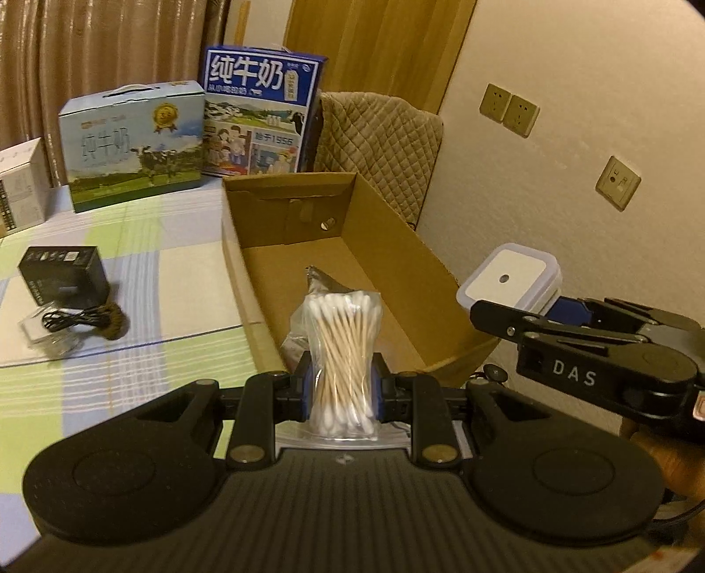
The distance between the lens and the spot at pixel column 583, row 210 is 0.59 metres.
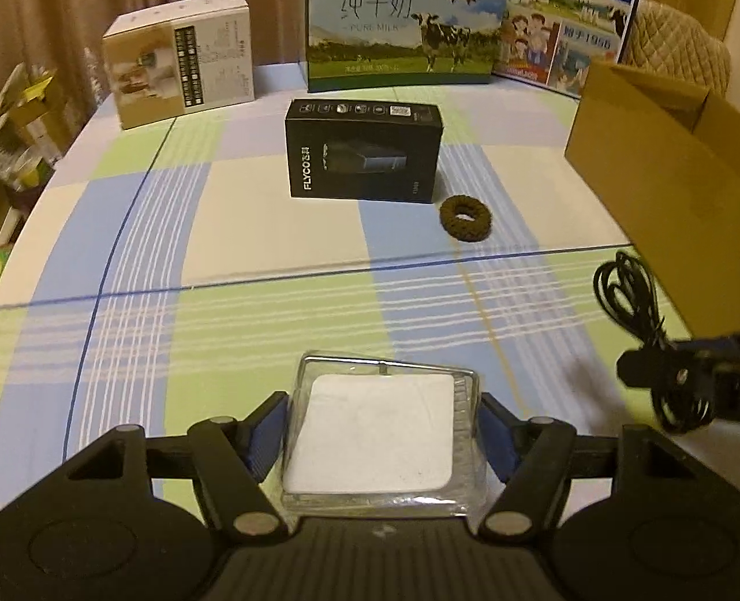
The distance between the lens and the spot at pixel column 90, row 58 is 1.09 metres.
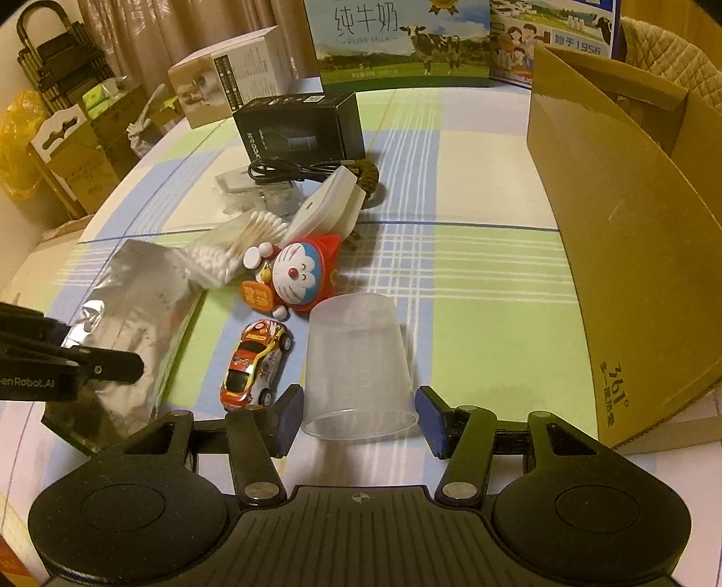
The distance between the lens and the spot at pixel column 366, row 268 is 0.25 metres.
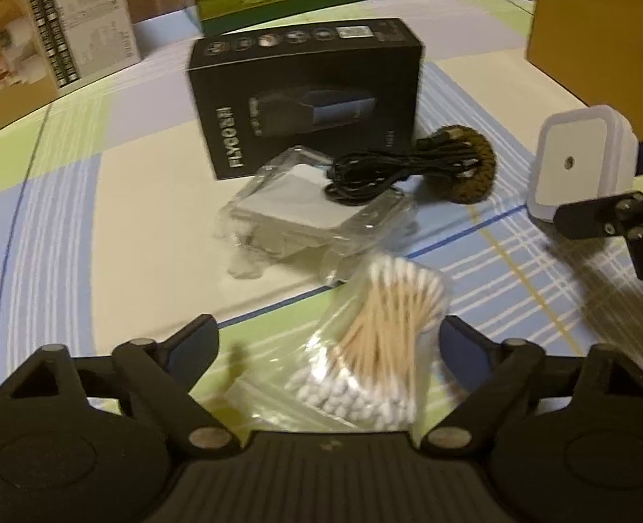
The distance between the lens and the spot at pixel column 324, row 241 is 0.17 metres.
